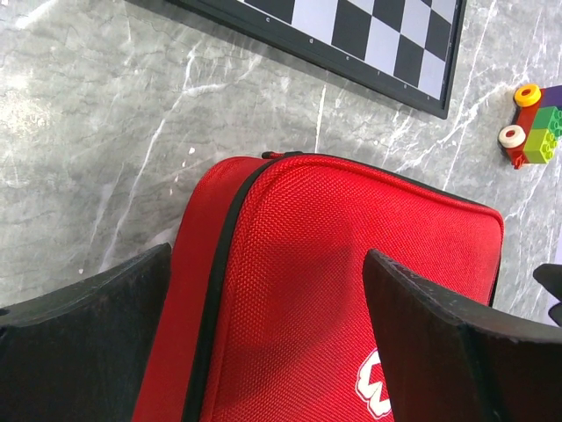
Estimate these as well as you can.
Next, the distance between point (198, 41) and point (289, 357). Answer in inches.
7.4 in
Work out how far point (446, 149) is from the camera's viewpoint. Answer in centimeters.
37.8 cm
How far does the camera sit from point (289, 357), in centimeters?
15.0 cm
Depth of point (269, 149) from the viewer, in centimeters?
25.0 cm
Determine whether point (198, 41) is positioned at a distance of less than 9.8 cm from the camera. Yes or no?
no
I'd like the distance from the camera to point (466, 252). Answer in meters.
0.231 m
